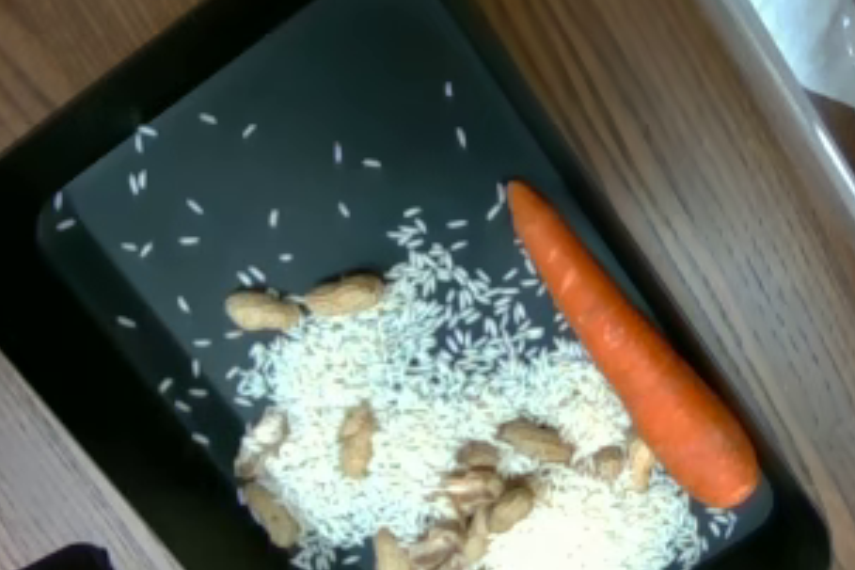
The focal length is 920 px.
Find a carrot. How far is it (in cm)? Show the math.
Position in the image: (687, 424)
Endpoints: (508, 192), (744, 499)
Span in pixels = √((744 - 508)² + (499 - 192)²) = 387 px
Physical span ≈ 13.2 cm
Distance = focal length × physical span / span in pixels = 920 × 13.2 / 387 = 31.4 cm
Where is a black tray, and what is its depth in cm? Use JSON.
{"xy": [317, 57], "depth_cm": 31.2}
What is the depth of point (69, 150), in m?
0.31
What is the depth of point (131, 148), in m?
0.32
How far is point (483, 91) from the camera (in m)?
0.31
